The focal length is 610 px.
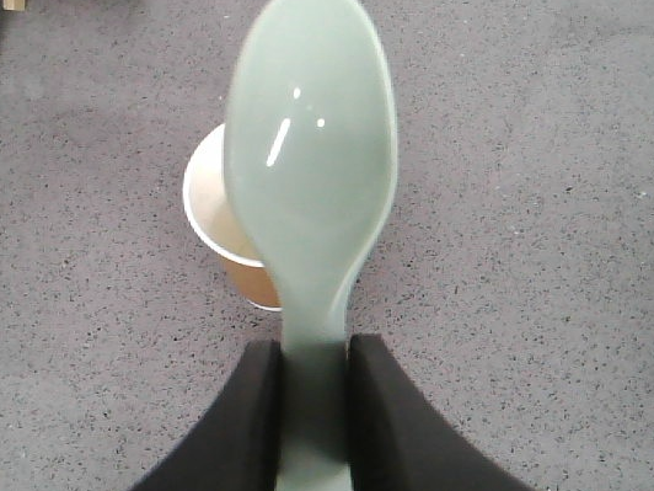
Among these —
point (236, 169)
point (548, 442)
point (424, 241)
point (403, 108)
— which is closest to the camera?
point (236, 169)

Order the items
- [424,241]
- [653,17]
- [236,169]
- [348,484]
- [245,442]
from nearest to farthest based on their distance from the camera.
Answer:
[245,442] → [348,484] → [236,169] → [424,241] → [653,17]

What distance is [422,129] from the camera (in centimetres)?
47.9

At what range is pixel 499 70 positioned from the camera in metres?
0.504

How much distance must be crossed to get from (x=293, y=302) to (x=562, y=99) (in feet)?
1.425

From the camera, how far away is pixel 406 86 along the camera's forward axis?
49.5cm

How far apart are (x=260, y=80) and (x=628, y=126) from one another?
0.426 metres

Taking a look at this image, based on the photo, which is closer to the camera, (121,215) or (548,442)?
(548,442)

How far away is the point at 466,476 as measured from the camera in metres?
0.074

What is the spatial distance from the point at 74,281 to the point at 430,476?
39.7 cm

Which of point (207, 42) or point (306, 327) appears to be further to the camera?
point (207, 42)

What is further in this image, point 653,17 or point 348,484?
point 653,17

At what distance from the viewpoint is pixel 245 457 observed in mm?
77

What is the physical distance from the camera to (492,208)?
45.3cm

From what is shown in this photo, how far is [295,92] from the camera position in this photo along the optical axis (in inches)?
5.67

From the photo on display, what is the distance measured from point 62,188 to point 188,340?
15.5 cm

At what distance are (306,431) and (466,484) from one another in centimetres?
4.9

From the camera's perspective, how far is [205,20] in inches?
20.41

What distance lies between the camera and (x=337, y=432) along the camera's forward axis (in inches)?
4.62

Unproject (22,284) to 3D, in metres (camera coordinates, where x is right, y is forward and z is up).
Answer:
(-0.211, 0.419, -0.027)

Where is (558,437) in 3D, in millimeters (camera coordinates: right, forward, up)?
(144, 389, -119)

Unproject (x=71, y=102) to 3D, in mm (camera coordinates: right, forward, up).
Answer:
(-205, 481, 115)

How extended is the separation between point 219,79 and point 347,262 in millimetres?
397
